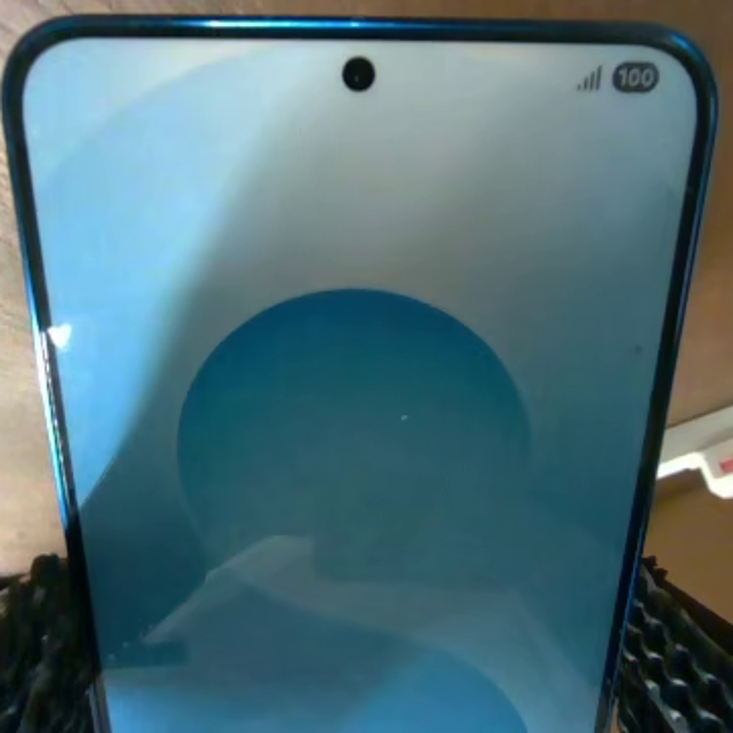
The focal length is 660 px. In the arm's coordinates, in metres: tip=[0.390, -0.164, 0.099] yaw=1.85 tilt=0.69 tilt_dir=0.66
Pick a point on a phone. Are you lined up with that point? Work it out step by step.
Phone: at (359, 212)
Spot straight below the gripper: (360, 602)
Gap right in the picture ≈ 0.009 m
Gap up in the picture ≈ 0.045 m
Picture right, in the arm's axes = (cos(yaw), sin(yaw)) = (cos(1.85), sin(1.85)) = (-0.276, 0.961)
Picture up, in the arm's axes = (-sin(yaw), cos(yaw)) = (-0.961, -0.276)
Move = gap right × picture right + gap up × picture up = 0.009 × (-0.276, 0.961) + 0.045 × (-0.961, -0.276) = (-0.046, -0.004) m
New position = tip + move = (0.390, -0.164) + (-0.046, -0.004) = (0.344, -0.168) m
Distance to move = √((-0.046)² + (-0.004)²) = 0.046 m
Lined up (within 0.02 m)? 0.046 ≥ 0.02, so no
